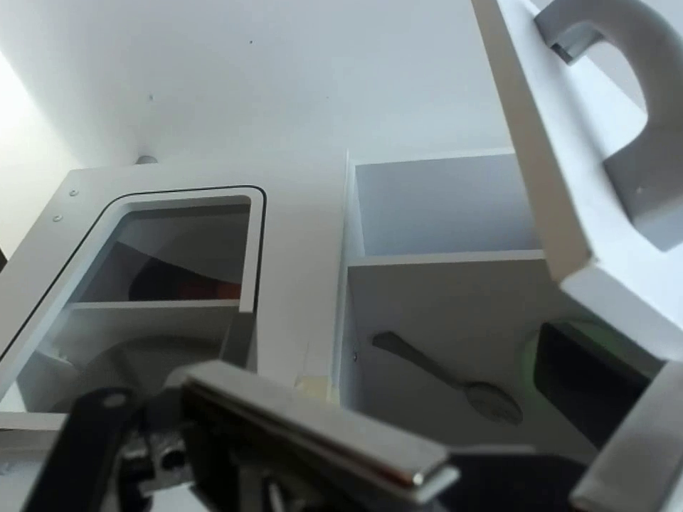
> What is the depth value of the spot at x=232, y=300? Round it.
~35 centimeters.
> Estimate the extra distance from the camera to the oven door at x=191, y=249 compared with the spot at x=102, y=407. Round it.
~34 centimeters.
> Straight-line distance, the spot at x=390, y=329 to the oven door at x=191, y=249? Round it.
~19 centimeters.
